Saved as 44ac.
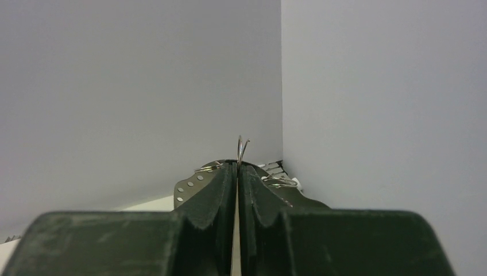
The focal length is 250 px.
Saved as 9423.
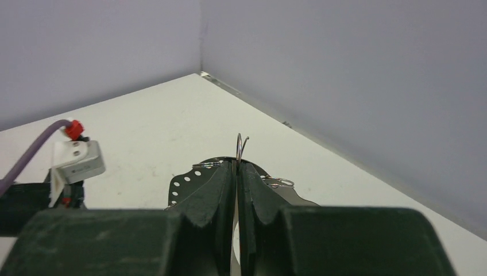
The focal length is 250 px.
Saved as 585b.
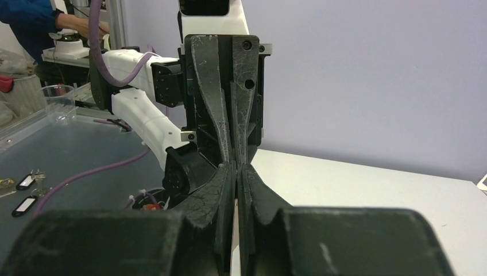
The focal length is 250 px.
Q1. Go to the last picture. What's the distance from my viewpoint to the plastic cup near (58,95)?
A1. Roughly 70.7 centimeters

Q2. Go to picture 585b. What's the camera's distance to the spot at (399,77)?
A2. Roughly 59.9 centimeters

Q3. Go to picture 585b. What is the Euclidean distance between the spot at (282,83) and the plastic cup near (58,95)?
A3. Roughly 63.7 centimeters

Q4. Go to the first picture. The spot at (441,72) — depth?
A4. Roughly 29.3 centimeters

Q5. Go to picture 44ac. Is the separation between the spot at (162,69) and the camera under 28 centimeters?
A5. No

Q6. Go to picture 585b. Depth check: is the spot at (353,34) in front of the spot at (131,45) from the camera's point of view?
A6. Yes

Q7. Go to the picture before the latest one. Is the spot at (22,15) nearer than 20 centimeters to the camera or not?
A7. No

